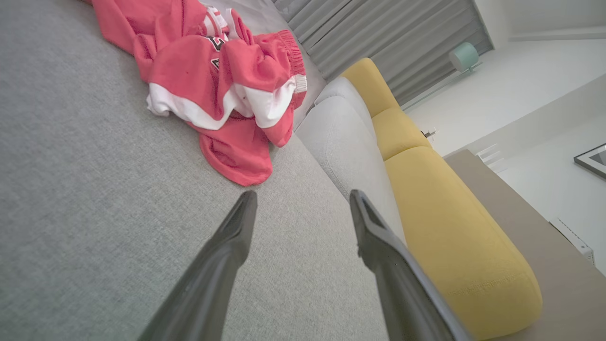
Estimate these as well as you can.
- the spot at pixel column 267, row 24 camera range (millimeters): 2235
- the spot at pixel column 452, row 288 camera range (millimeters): 748
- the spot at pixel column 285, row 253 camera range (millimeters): 237
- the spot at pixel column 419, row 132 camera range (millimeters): 1859
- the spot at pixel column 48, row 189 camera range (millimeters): 120
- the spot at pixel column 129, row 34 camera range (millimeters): 196
